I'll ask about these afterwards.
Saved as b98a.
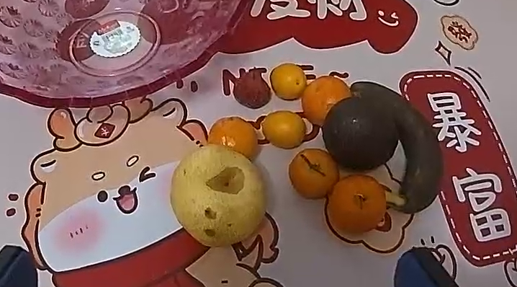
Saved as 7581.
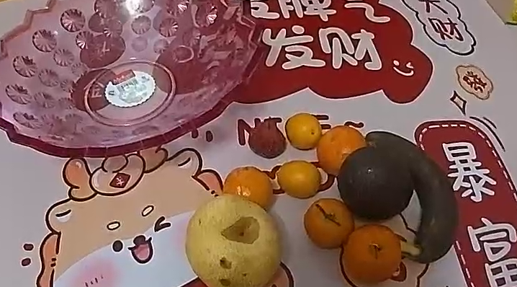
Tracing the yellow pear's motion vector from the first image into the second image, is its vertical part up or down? down
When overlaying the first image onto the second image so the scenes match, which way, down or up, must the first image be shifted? down
